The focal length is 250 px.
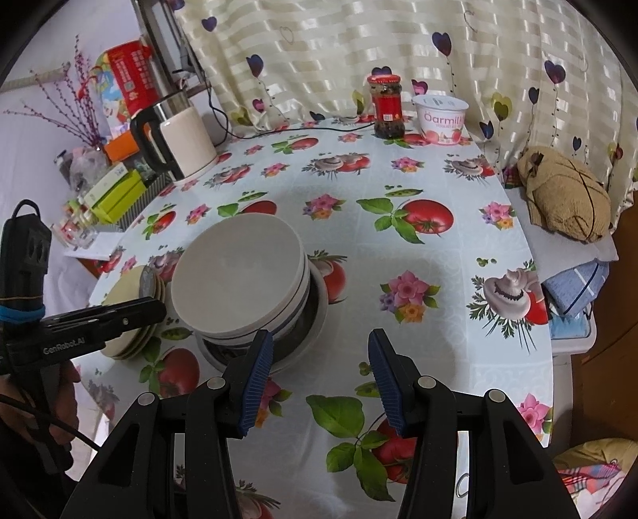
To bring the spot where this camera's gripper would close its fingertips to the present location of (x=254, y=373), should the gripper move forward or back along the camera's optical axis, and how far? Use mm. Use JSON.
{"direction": "back", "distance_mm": 47}

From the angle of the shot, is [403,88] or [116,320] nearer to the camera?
[116,320]

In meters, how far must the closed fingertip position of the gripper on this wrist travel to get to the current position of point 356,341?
0.09

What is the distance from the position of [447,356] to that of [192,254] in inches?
9.23

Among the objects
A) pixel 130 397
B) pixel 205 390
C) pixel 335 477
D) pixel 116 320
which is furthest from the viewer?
pixel 130 397

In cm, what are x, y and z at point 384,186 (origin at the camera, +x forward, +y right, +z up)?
(33.5, 9.7, 12.5)

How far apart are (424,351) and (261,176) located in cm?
40.3

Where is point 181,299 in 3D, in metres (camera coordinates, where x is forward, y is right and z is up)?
(0.165, -0.103, -0.021)

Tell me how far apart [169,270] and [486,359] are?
420 millimetres

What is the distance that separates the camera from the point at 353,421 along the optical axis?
167 millimetres

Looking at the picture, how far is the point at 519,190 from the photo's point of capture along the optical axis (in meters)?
0.45

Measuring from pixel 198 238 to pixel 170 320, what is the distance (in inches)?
5.69

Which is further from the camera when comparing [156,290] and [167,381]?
[156,290]

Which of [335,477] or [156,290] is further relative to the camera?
[156,290]

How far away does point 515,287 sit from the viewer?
0.19m

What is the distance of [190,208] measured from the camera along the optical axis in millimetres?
436

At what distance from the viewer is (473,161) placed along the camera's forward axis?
33.9 centimetres

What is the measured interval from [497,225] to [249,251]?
0.946ft

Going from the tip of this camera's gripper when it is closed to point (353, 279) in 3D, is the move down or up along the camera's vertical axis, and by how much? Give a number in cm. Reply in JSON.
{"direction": "up", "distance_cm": 2.9}

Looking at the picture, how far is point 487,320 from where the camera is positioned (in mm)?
186

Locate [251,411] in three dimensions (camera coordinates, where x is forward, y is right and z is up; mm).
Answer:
(72, -23, -47)

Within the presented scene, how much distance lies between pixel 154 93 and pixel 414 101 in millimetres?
772

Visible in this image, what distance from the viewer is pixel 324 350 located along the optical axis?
21.1cm

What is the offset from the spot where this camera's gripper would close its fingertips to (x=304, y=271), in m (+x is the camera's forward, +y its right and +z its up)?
(0.043, -0.010, 0.037)

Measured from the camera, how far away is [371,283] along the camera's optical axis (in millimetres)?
241

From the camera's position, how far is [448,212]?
27.7 cm

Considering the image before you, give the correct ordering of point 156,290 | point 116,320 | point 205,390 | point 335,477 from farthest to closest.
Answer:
point 156,290 → point 116,320 → point 335,477 → point 205,390
